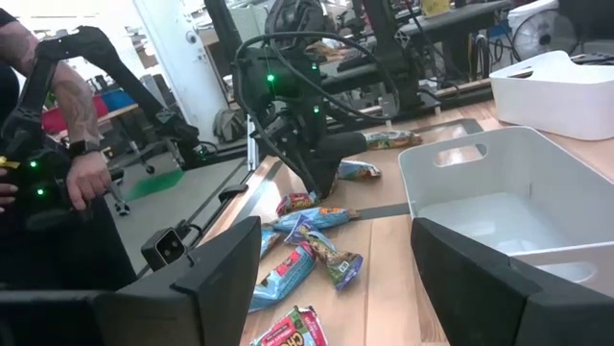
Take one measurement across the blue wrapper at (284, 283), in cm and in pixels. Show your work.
Actual span ≈ 2.8 cm
Opposite edges: (272, 271), (291, 290)
Span in the image = sqrt((291 - 272)^2 + (290 - 271)^2) = 27 px
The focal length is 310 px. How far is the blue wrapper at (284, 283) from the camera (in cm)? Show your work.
Depth = focal length * actual span / span in the image = 310 * 2.8 / 27 = 32.1 cm
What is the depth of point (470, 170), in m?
0.364
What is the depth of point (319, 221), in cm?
40.2
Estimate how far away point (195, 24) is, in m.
3.499
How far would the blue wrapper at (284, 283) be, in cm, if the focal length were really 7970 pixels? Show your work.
Depth = focal length * actual span / span in the image = 7970 * 2.8 / 27 = 826.5 cm
